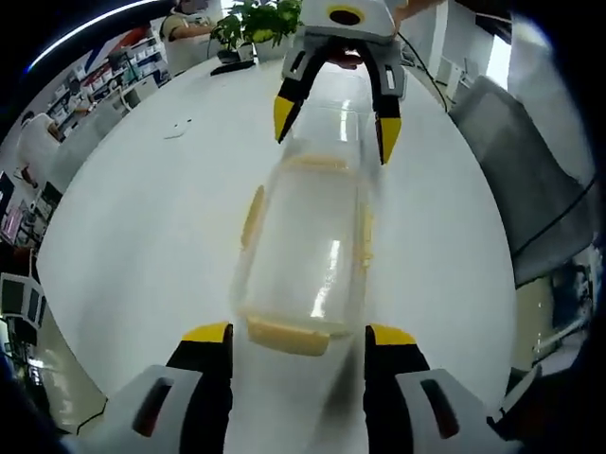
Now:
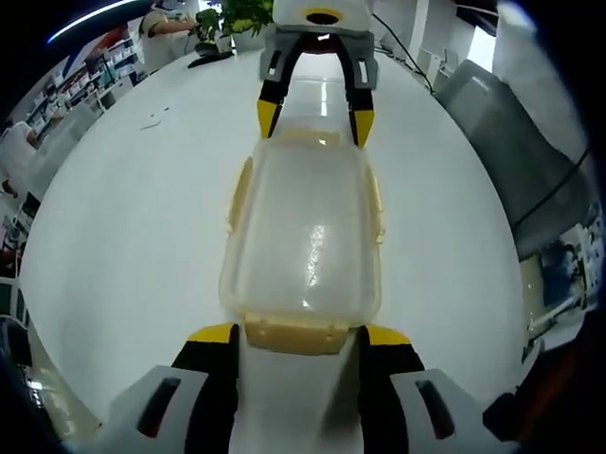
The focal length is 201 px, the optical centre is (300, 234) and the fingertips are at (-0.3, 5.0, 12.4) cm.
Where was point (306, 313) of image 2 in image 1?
[298, 319]
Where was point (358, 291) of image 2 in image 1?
[343, 304]
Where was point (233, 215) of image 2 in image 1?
[245, 234]
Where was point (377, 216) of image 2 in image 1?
[364, 244]
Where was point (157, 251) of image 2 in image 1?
[176, 256]
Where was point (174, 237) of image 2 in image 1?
[192, 246]
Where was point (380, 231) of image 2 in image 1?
[367, 255]
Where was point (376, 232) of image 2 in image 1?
[363, 256]
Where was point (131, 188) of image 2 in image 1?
[154, 196]
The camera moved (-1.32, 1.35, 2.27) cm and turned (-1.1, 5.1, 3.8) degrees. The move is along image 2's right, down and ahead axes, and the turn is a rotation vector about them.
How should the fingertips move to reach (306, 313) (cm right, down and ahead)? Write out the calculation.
Same point in image 1: (298, 319)
Lens distortion: small
Without the rotation = (298, 319) rotated by (1.1, -5.1, -3.8) degrees = (286, 315)
Parallax in x = 286 - 306 = -20 px
Pixels from centre = 286 - 300 = -14 px
Depth = (focal length · move right - pixels from centre · move ahead) / parallax = (201 · (-1.32) - (-14) · 2.27) / (-20) = (-265.32 - (-31.78)) / (-20) = -233.54 / (-20) = 11.7 cm
Right of the camera ≈ 0.4 cm
Down from the camera ≈ 4.9 cm
Offset = (right, down, depth) - fingertips = (0.4, 4.9, 11.7) - (-0.3, 5.0, 12.4) = (0.7, -0.1, -0.7) cm
Would the fingertips close on that exact spot? yes
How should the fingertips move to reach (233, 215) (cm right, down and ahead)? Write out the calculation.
Same point in image 1: (245, 234)
Lens distortion: too large to triangulate
Estimated depth ≈ 14.6 cm
Right of the camera ≈ -5.1 cm
Down from the camera ≈ -1.4 cm
Offset = (right, down, depth) - fingertips = (-5.1, -1.4, 14.6) - (-0.3, 5.0, 12.4) = (-4.8, -6.4, 2.2) cm
Would the fingertips close on that exact spot? no
